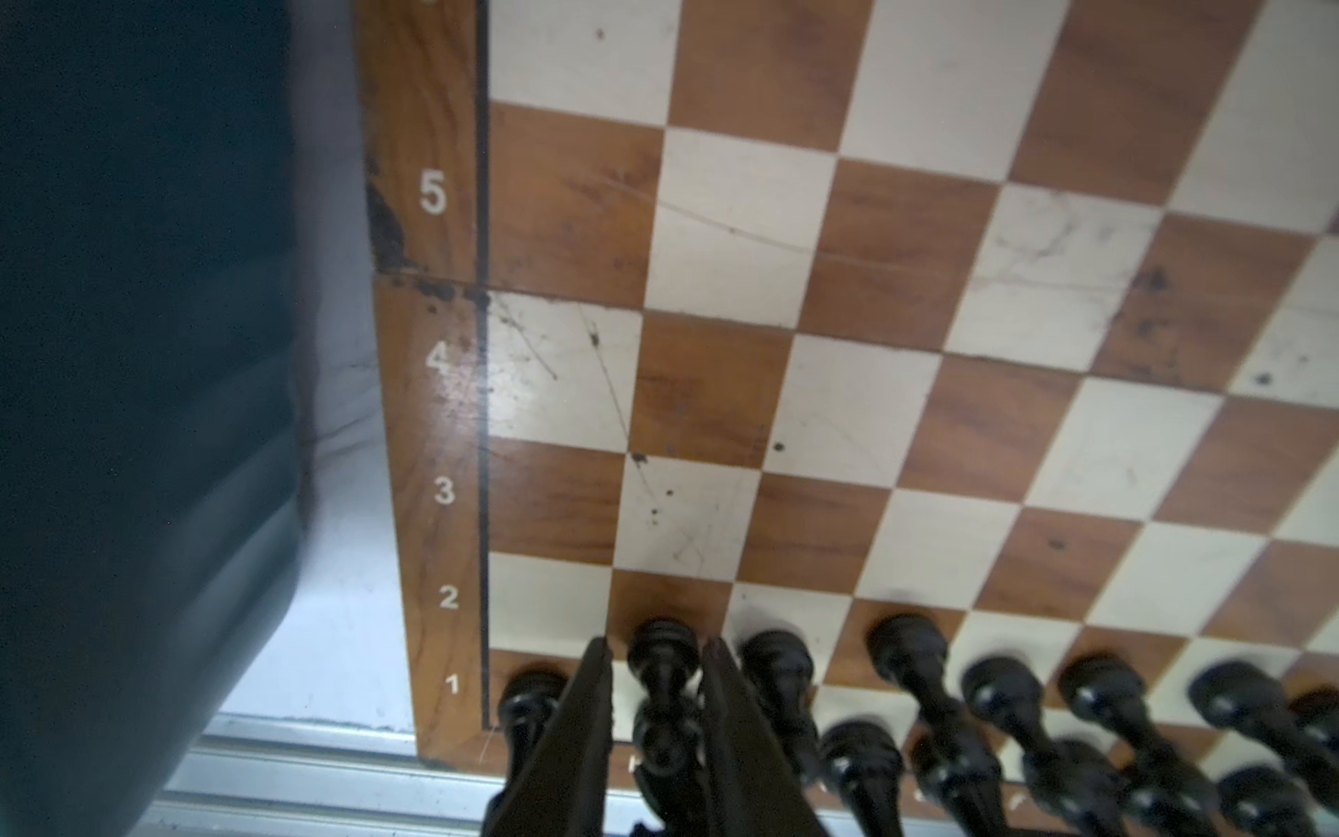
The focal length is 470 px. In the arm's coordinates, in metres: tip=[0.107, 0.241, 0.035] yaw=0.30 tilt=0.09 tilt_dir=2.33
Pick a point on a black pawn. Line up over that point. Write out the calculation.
Black pawn: pixel (1164, 782)
Going straight down, the gripper lands at: (649, 647)
Error right in the image ≈ 0.097 m
Error up in the image ≈ -0.013 m
Image right, in the arm's axes = (cos(yaw), sin(yaw)) = (cos(0.30), sin(0.30)) = (0.955, 0.296)
Image up, in the arm's axes = (-sin(yaw), cos(yaw)) = (-0.296, 0.955)
Move = error right × image right + error up × image up = 0.097 × (0.955, 0.296) + (-0.013) × (-0.296, 0.955) = (0.096, 0.016) m
Target = tip + move = (0.107, 0.241) + (0.096, 0.016) = (0.203, 0.257) m
Length of the move = √(0.096² + 0.016²) = 0.097 m
Already lined up (within 0.02 m)? 0.097 ≥ 0.02, so no
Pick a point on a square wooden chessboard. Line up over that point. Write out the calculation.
Square wooden chessboard: pixel (858, 300)
Going straight down, the gripper lands at: (649, 647)
Error right in the image ≈ 0.033 m
Error up in the image ≈ 0.067 m
Image right, in the arm's axes = (cos(yaw), sin(yaw)) = (cos(0.30), sin(0.30)) = (0.955, 0.296)
Image up, in the arm's axes = (-sin(yaw), cos(yaw)) = (-0.296, 0.955)
Move = error right × image right + error up × image up = 0.033 × (0.955, 0.296) + 0.067 × (-0.296, 0.955) = (0.012, 0.074) m
Target = tip + move = (0.107, 0.241) + (0.012, 0.074) = (0.119, 0.315) m
Length of the move = √(0.012² + 0.074²) = 0.075 m
Already lined up (within 0.02 m)? 0.075 ≥ 0.02, so no
